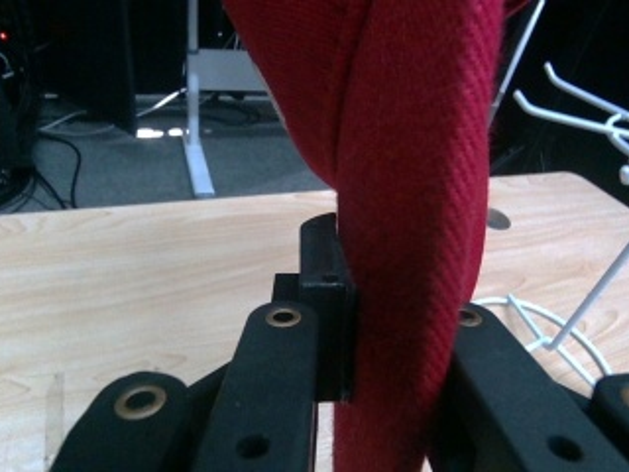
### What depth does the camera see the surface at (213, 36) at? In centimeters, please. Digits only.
156.3

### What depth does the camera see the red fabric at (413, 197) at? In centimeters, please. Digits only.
6.7

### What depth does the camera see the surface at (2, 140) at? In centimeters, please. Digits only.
120.2

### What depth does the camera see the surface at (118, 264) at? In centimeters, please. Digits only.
35.9

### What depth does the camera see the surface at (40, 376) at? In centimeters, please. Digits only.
27.3

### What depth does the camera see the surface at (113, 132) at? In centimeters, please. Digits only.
165.1

